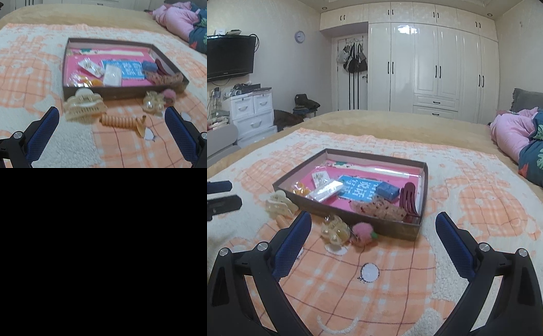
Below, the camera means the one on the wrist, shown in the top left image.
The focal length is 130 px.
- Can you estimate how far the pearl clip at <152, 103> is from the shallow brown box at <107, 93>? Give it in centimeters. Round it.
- 9 centimeters.
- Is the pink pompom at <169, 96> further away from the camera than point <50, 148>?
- Yes.
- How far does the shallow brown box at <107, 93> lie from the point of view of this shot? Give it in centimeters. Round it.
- 24 centimeters.
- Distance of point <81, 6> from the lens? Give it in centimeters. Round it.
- 121 centimeters.
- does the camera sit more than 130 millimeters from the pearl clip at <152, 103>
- Yes.
